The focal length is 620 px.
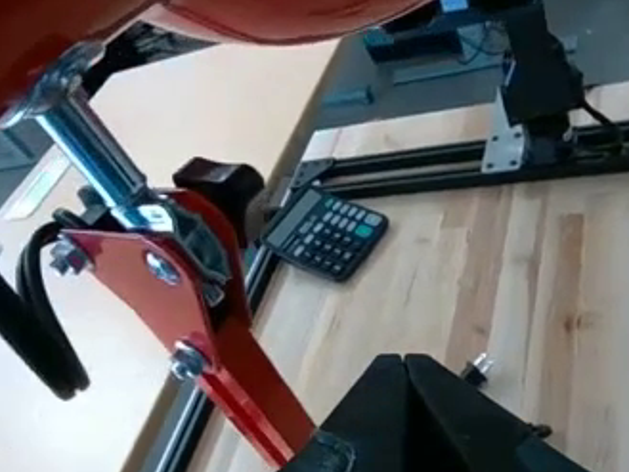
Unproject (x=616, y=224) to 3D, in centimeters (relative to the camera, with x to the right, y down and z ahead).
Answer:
(34.4, -1.3, 68.4)

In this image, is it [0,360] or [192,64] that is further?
[192,64]

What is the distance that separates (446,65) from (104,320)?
2003 mm

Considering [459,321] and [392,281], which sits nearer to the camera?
[459,321]

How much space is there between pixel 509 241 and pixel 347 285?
21.2 cm

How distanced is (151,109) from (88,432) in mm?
890

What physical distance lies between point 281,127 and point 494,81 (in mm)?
1450

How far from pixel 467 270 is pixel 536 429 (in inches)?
8.85

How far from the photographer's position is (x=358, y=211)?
2.831ft

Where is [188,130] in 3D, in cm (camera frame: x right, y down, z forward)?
(-26.0, -21.6, 132.2)

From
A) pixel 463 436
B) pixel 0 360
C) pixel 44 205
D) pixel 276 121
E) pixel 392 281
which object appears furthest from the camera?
pixel 44 205

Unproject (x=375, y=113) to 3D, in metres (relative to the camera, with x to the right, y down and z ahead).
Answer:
(0.253, -0.492, 2.538)

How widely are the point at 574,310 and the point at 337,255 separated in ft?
1.034

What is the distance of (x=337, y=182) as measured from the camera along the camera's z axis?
0.946 m

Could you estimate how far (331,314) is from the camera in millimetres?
776

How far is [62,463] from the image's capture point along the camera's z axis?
78.3 centimetres

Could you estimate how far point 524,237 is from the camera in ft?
2.393

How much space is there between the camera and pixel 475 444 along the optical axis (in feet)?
0.224

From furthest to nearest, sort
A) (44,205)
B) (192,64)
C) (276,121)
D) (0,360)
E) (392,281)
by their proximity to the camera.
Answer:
(192,64) → (44,205) → (276,121) → (0,360) → (392,281)

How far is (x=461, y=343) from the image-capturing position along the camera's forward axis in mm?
660

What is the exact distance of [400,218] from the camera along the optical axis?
84.9 centimetres

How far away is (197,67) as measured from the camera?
156.0 centimetres

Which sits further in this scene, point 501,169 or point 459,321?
point 501,169
